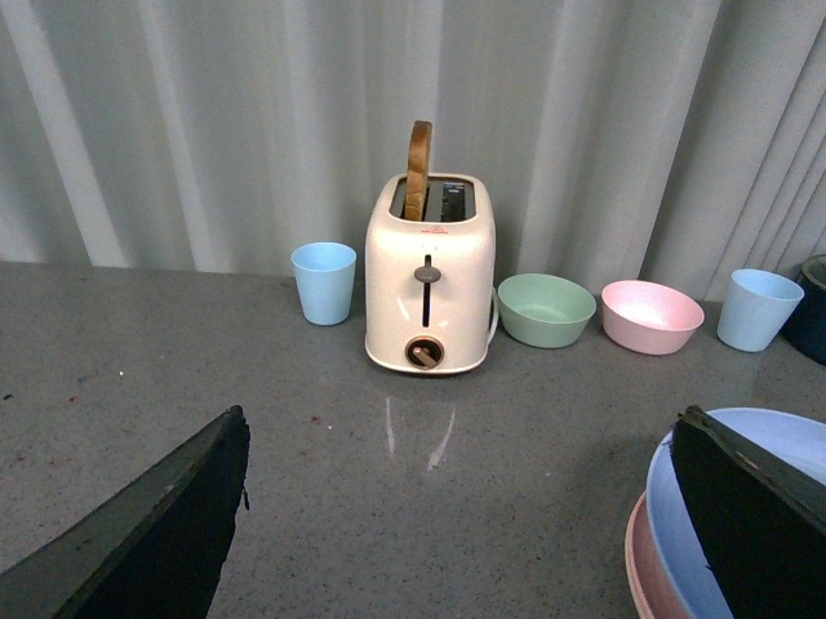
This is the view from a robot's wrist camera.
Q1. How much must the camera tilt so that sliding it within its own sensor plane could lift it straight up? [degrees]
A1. 31 degrees.

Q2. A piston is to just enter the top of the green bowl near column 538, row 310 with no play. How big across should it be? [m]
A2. 0.113 m.

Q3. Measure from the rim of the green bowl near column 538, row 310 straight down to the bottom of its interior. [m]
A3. 0.037 m.

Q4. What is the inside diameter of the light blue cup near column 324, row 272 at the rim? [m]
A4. 0.071 m.

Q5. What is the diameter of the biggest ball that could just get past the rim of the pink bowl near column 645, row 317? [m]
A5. 0.109 m.

